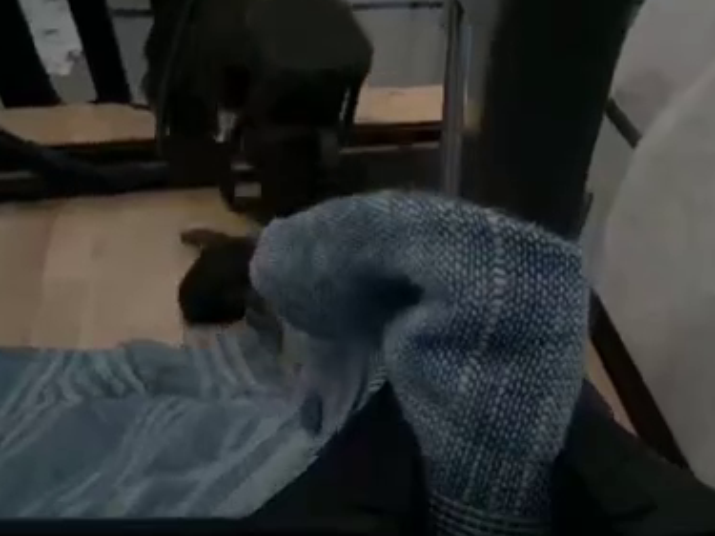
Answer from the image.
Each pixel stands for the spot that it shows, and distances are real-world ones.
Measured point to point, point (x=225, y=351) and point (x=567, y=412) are fifty centimetres apart.
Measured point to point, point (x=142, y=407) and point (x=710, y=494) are fifty centimetres apart.
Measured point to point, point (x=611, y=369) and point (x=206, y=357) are thirty-eight centimetres apart.
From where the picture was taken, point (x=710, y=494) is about six centimetres away.
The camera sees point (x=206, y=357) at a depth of fifty-five centimetres.
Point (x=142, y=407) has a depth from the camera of fifty centimetres.
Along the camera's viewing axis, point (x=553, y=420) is seven centimetres out.
